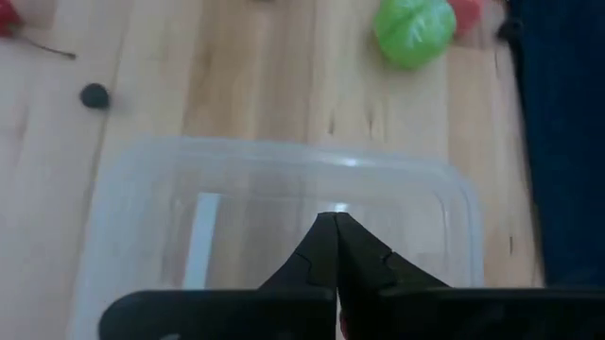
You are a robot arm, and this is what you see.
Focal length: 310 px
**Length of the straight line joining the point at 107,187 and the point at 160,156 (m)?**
approximately 0.034 metres

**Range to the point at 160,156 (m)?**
approximately 0.184 metres

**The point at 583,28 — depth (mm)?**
approximately 232 millimetres

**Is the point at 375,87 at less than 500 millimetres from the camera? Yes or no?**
yes

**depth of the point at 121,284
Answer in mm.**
approximately 169 millimetres

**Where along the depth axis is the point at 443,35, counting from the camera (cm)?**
approximately 18.2 centimetres

